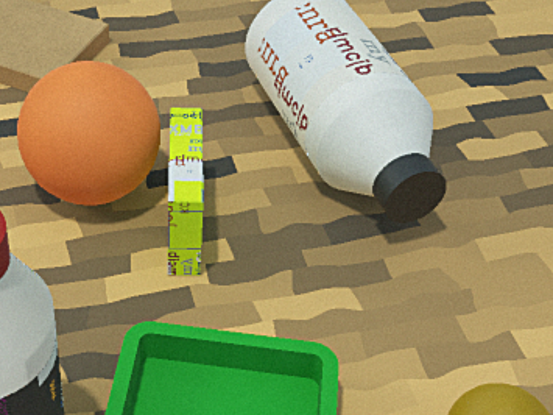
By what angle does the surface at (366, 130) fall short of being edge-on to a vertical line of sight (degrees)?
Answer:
44°.
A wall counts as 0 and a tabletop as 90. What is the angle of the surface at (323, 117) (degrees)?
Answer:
30°.
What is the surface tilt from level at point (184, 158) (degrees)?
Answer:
0°.
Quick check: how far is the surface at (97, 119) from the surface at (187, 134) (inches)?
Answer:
1.6 inches.
